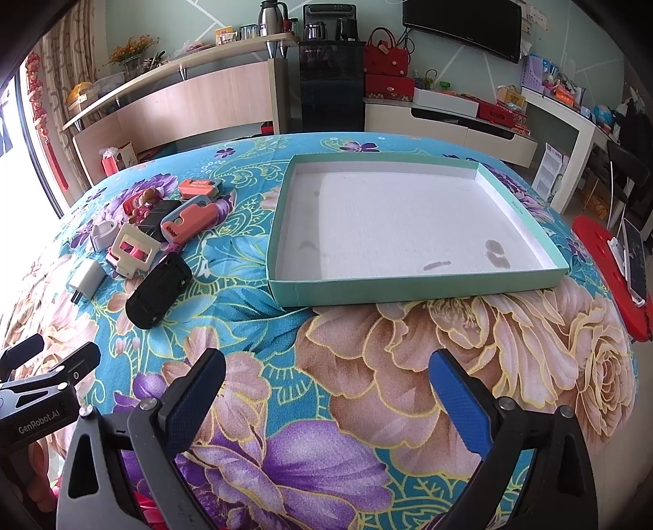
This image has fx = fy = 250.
Please report the distance between the lens and the surface at (174, 127). Give it in mm. Leave out the unit. Answer: 1175
How far does the camera sit from the teal tray seen at (416, 292) (mm)? Leave out the unit. Answer: 179
camera to the surface at (494, 302) distance pls
Give it in mm. Leave out the unit. Answer: 183
Depth of the toy car seen at (159, 292) from the viewer (mm)? Leave out the unit. Answer: 181
Which sits in front relative to the camera, the surface at (341, 358) or the surface at (442, 126)? Answer: surface at (341, 358)
Measure the teal tray seen at (416, 292) to the toy car seen at (159, 292), straight line. Give it in mm. Leave out the unit. Answer: 210
Please report the distance between the lens and the surface at (321, 362). Give it in mm. Leave out the unit. Answer: 161
At what distance from the camera does the surface at (412, 331) appear (mm)? Leave out the unit. Answer: 173
